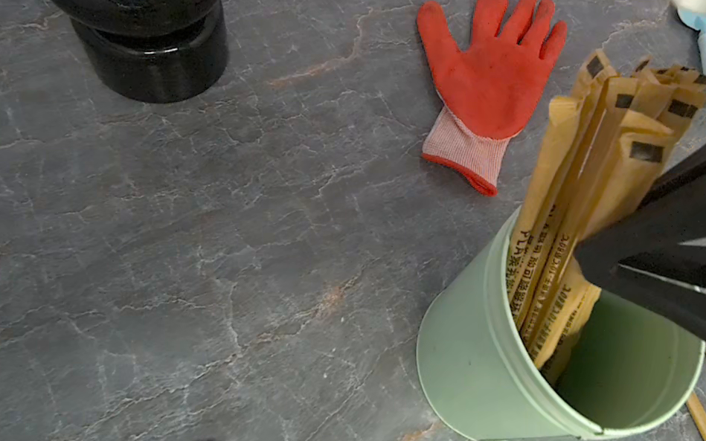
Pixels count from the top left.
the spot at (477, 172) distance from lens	39.3 cm.
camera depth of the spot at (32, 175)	36.5 cm.
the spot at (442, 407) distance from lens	31.7 cm.
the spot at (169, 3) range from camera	31.7 cm.
